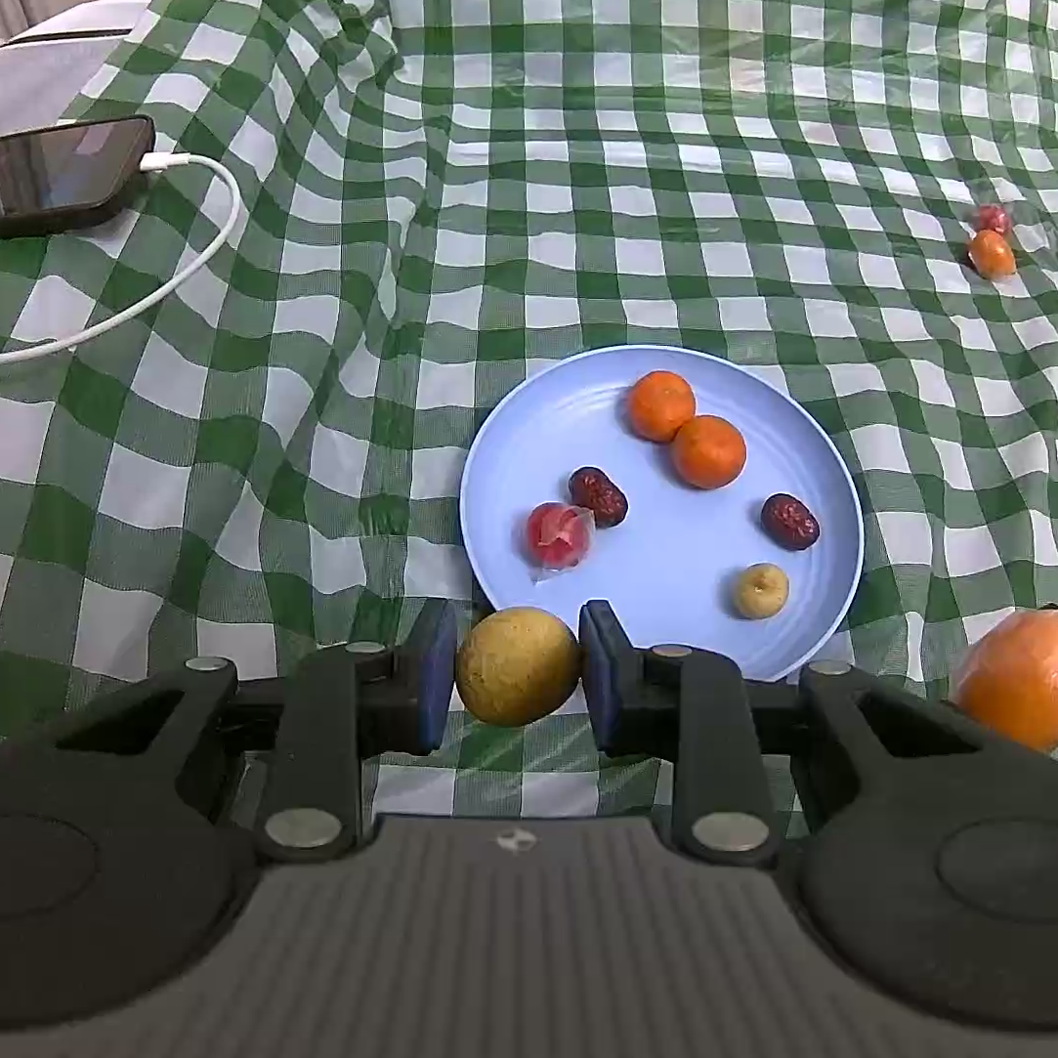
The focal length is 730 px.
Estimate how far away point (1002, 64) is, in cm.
53.8
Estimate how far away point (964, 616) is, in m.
0.322
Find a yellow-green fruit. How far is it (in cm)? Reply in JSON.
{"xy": [518, 663], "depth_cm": 12.7}
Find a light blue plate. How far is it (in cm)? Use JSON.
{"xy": [664, 571], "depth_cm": 34.3}
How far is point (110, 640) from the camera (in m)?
0.199
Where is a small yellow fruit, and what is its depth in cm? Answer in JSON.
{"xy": [762, 583], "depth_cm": 32.0}
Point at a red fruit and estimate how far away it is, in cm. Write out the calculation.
Pixel: (555, 527)
Endpoints: (558, 502), (558, 569)
Size in the image = 569 - 502 = 67 px
Actual size: about 3.1 cm
Distance = focal length * actual size / size in the image = 730 * 3.1 / 67 = 33.8 cm
